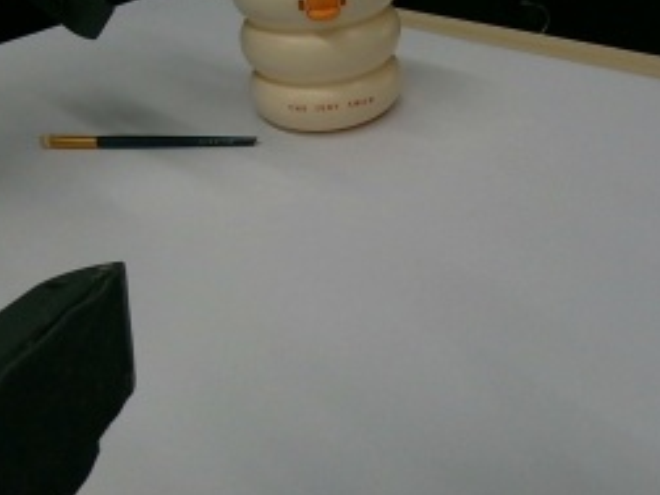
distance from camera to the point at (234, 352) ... 9.1 inches
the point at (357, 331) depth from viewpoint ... 9.2 inches
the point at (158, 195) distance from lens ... 13.0 inches
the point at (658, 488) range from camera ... 6.7 inches
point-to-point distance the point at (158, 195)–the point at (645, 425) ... 10.4 inches
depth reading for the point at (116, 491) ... 7.5 inches
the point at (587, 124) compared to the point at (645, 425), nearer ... the point at (645, 425)
